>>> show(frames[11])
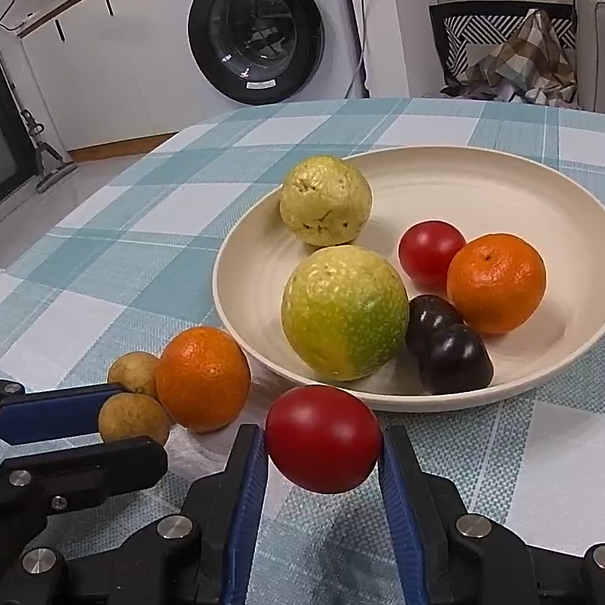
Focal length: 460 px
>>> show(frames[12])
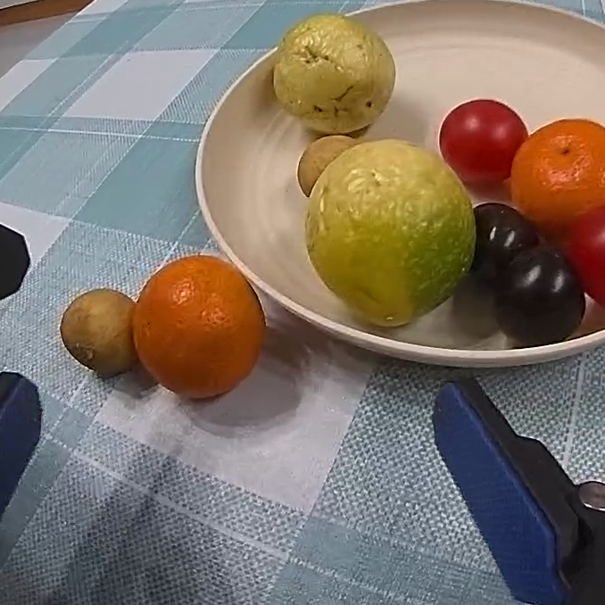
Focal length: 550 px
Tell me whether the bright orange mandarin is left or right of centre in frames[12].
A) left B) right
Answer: A)
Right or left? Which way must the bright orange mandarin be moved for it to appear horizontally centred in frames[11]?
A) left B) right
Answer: A)
